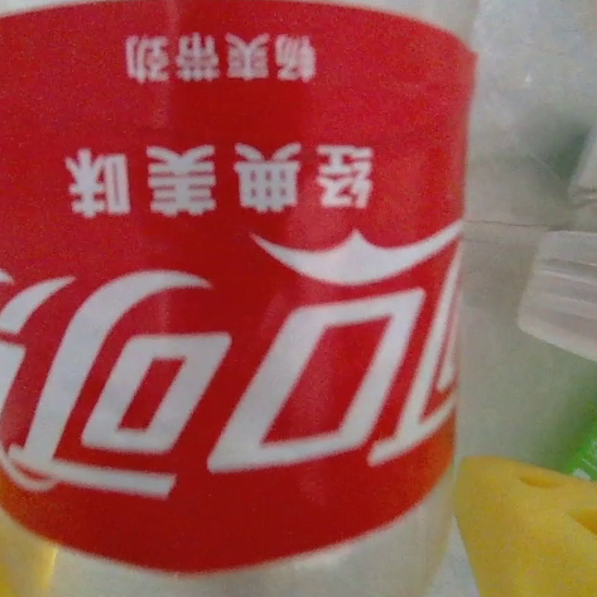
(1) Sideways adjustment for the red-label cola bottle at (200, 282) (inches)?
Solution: left: 0.2
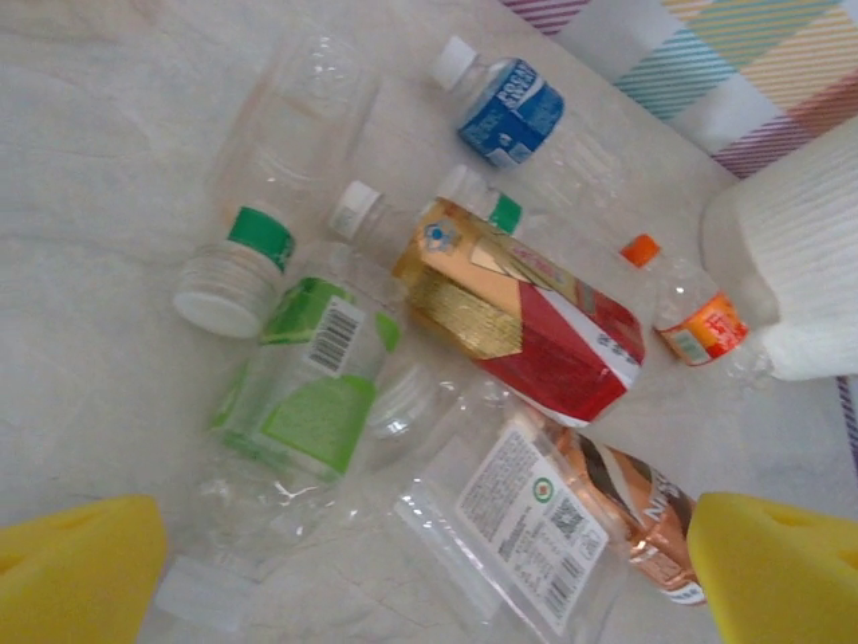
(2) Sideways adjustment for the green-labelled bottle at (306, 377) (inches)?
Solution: left: 1.8
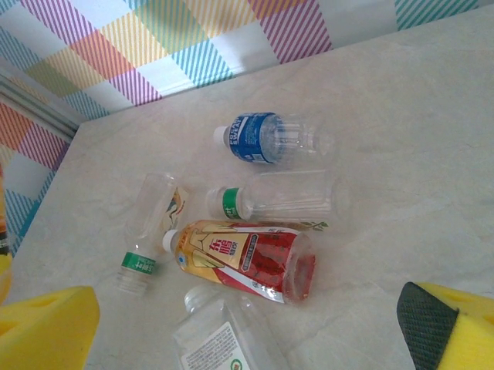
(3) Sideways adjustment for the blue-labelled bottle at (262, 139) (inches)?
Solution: right: 0.8
